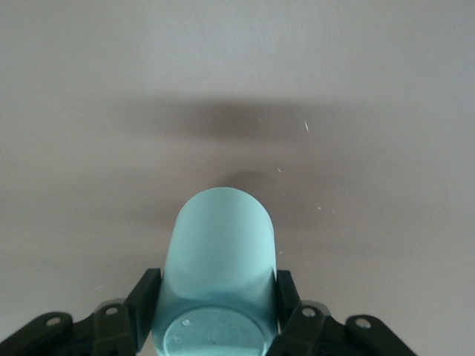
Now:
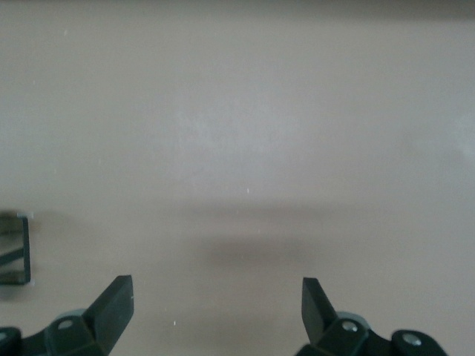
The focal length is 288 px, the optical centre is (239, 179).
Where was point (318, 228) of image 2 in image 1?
[437, 209]
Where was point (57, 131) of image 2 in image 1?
out of view
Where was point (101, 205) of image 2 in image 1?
out of view
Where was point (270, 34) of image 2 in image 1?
out of view
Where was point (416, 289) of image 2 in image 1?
out of view
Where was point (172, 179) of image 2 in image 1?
[139, 96]
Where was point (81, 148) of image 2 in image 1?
out of view
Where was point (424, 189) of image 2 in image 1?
out of view
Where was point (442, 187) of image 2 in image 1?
out of view
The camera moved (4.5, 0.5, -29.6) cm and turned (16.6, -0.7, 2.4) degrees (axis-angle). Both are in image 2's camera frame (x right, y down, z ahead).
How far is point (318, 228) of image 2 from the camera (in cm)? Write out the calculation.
Match in image 1: (437, 209)
Lens distortion: small
Corrected for the turn = (437, 209) rotated by (-16.6, 0.7, -2.4) degrees = (460, 290)
Shift in x = 460 − 318 = 142 px
Pixels from centre = 460 − 239 = 221 px
Depth = (focal length × move right − pixels from centre × move ahead) ÷ shift = (288 × 4.5 − 221 × (-29.6)) ÷ 142 = (1296 − (-6541.6)) ÷ 142 = 7837.6 ÷ 142 = 55.2 cm
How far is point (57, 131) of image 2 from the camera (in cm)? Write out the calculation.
Match in image 1: out of view, so can't triangulate
Estimated depth ≈ 54.2 cm
